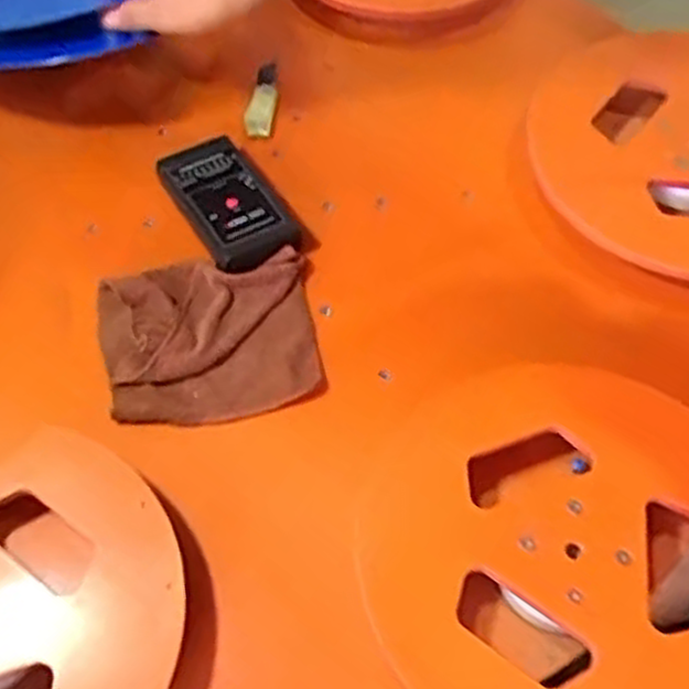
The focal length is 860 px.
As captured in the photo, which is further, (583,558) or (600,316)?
(600,316)

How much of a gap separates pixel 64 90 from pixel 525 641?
0.621 m

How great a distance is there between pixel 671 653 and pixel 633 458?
12.7cm

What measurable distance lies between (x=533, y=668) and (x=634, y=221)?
0.370 metres

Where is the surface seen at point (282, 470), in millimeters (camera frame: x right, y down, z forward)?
(-44, 89, 609)

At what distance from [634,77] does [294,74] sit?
30.4 cm

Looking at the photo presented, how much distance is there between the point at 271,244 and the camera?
0.708m

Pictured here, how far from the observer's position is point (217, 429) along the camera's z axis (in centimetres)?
62.3

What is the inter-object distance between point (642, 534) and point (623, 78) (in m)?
0.412

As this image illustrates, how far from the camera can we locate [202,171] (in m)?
0.736

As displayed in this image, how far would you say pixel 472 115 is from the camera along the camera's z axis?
0.817m

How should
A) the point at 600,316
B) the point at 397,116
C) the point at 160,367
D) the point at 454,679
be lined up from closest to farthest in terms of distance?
the point at 454,679 → the point at 160,367 → the point at 600,316 → the point at 397,116

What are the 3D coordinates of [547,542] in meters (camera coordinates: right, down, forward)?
(0.131, 0.128, 0.559)

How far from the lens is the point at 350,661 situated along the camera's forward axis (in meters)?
0.549

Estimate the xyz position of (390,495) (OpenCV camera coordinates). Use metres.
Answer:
(0.031, 0.103, 0.584)

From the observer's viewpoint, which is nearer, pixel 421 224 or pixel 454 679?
pixel 454 679

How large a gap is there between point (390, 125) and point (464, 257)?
0.163 metres

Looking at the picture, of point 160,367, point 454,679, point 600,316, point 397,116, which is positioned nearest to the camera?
point 454,679

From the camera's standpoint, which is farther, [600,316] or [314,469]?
[600,316]

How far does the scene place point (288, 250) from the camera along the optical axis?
707 mm

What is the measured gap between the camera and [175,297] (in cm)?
68.4

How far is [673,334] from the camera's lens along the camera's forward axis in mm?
706

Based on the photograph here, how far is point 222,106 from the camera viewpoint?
2.735ft
